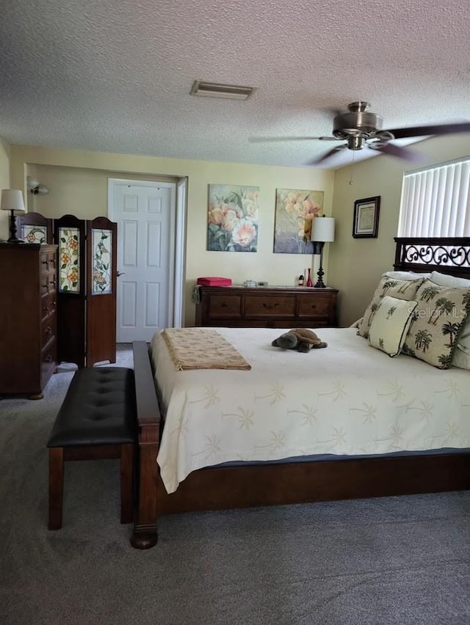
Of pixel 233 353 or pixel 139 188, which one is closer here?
pixel 233 353

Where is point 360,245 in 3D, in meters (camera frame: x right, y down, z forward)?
(1.36, -0.73, 5.07)

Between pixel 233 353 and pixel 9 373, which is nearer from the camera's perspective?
pixel 233 353

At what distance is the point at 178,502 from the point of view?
2219 mm

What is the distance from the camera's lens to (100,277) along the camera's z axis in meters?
4.69

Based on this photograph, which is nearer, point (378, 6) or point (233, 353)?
point (378, 6)

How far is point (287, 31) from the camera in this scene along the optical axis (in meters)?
2.11

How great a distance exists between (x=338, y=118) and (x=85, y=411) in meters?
2.28

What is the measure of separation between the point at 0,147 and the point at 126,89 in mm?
2239

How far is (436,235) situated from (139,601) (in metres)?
3.35

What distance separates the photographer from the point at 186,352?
2.71m

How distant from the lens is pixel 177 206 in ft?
19.5

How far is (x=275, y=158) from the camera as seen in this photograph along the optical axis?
505 centimetres

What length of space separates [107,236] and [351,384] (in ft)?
10.5

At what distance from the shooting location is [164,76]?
8.99 feet

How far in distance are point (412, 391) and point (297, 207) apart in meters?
3.64

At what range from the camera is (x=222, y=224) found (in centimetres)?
548

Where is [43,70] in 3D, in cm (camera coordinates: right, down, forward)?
(-111, -140, 272)

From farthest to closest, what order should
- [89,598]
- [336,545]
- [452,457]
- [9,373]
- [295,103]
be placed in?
[9,373]
[295,103]
[452,457]
[336,545]
[89,598]

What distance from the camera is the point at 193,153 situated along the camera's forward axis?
497cm

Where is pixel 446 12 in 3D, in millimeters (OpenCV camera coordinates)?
(857, -1213, 1894)

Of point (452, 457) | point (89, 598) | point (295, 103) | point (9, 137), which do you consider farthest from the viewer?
point (9, 137)

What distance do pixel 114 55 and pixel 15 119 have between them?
1.83 meters
